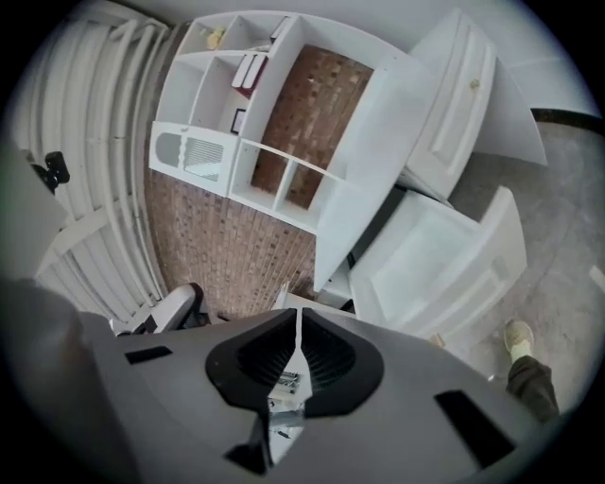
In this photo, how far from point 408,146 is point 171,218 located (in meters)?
1.832

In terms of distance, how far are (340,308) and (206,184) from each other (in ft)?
5.014

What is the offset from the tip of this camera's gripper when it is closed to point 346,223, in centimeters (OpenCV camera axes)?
(13.3, -10.2, 29.0)

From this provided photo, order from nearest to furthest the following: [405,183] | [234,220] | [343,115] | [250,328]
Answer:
[250,328] → [405,183] → [343,115] → [234,220]

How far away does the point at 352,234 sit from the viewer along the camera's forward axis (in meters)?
0.335

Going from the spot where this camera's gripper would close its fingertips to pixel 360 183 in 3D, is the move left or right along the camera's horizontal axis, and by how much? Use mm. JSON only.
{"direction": "right", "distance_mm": 183}

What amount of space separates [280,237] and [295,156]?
60.7cm

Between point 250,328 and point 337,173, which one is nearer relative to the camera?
point 250,328

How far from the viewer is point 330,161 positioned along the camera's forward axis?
0.816 meters

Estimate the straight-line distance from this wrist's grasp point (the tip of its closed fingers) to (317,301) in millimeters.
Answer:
1392

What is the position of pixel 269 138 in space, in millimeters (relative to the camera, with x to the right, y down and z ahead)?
(-203, -640, 773)

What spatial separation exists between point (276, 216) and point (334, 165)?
0.442m

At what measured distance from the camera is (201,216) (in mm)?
1110

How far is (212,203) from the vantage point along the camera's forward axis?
104.2 cm

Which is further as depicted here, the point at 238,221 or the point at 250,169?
the point at 238,221

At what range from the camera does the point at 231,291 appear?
5.172 feet

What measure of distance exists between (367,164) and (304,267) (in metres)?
0.996

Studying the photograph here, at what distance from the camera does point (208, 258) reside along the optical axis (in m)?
1.354

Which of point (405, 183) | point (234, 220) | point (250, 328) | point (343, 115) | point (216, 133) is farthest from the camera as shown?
point (234, 220)

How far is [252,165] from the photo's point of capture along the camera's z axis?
0.771 meters

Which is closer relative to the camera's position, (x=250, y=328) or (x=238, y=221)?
(x=250, y=328)

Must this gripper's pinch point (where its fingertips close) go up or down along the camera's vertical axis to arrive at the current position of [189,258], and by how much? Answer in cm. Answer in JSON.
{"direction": "down", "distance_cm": 15.7}

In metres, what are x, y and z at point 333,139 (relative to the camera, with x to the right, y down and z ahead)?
(0.187, -0.612, 0.750)

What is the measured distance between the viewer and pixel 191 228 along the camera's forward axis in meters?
1.190

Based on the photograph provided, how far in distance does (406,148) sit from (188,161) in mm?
918

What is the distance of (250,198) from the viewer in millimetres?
714

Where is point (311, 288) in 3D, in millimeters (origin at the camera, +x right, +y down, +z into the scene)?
(91, 479, 1371)
